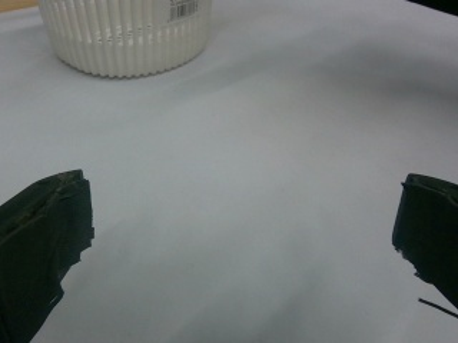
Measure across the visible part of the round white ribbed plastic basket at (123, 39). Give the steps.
Actual size ≈ 14.0 cm
Edges: (49, 39), (208, 39)
Size in pixels = 208 - 49 = 159 px
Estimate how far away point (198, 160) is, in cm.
20.7
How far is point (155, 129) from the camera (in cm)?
22.5
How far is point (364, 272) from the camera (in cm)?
16.3
